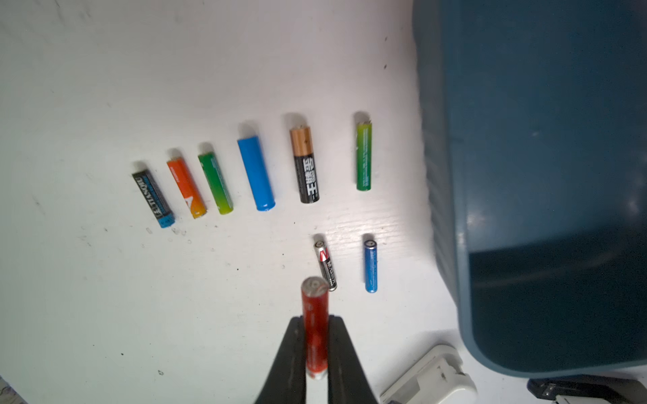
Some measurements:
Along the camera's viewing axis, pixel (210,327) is 22.4 centimetres out.
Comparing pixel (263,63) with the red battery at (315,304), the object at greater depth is pixel (263,63).
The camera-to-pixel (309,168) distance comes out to 14.9 centimetres.
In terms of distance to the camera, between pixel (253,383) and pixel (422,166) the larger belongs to pixel (253,383).
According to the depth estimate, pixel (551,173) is 15.5 centimetres from the camera.
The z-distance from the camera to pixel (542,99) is 13.9 centimetres.
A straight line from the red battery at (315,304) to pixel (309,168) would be 8.8 centimetres long.
